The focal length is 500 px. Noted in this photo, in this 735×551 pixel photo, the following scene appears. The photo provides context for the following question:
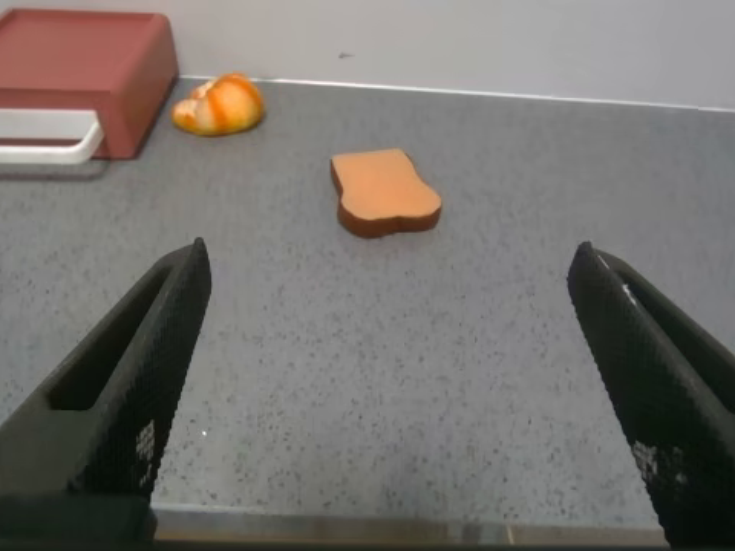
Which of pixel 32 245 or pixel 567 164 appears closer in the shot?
pixel 32 245

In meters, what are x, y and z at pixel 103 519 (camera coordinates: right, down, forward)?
(-0.034, 0.031, 0.062)

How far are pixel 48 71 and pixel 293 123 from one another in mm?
259

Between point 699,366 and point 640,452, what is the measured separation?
20mm

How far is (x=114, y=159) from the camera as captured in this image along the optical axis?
0.524 metres

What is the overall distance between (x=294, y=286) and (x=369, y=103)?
1.119ft

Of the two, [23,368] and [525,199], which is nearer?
[23,368]

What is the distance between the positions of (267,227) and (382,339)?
0.163 metres

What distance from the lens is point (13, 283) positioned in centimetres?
39.4

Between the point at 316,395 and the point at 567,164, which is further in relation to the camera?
the point at 567,164

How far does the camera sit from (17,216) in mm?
451

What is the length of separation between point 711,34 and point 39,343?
0.816 m

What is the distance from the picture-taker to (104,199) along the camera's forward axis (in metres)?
0.478

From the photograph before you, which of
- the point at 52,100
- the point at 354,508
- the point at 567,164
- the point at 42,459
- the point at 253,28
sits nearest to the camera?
the point at 42,459

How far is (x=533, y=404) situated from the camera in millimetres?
348

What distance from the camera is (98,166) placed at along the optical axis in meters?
0.516

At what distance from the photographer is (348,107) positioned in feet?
2.092

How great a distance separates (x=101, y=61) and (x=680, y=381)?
59.8 centimetres

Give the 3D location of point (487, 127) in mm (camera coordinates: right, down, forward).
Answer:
(149, -183, 624)

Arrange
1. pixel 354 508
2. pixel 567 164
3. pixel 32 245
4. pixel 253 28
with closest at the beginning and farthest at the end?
pixel 354 508, pixel 32 245, pixel 567 164, pixel 253 28

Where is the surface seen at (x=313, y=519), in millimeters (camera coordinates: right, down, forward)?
(-31, 141, 283)

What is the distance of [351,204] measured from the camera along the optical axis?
0.462 meters

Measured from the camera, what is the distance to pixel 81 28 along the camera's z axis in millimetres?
576
